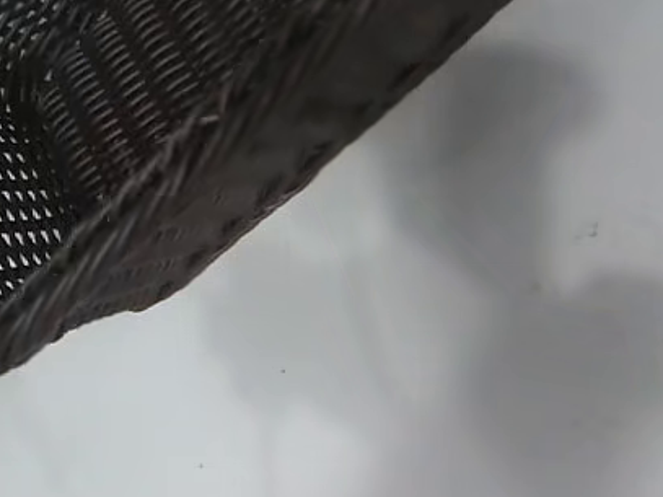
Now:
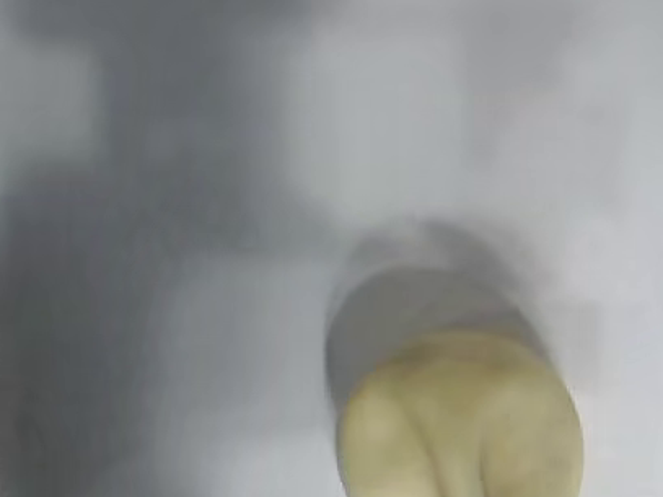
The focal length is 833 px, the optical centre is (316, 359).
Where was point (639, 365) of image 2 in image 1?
out of view
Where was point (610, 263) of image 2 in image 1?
out of view
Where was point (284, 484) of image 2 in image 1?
out of view
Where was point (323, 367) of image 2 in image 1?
out of view
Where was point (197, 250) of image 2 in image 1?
out of view
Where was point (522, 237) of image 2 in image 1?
out of view
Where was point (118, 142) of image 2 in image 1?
out of view
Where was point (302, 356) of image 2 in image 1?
out of view
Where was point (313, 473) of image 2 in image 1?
out of view
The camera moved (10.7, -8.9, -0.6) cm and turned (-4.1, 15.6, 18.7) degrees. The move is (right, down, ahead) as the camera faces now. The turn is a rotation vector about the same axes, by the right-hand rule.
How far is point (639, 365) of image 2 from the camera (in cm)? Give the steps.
Same point in image 1: out of view, so can't triangulate
Estimated depth ≈ 21.5 cm
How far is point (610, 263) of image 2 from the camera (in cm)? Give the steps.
Same point in image 1: out of view, so can't triangulate
Estimated depth ≈ 21.4 cm
